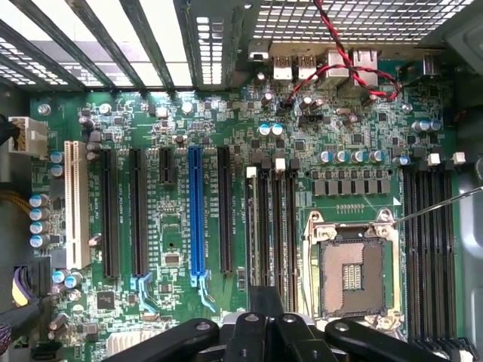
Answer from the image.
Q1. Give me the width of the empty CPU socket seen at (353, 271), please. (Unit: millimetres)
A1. 49

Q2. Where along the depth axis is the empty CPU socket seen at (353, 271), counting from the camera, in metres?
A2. 0.228

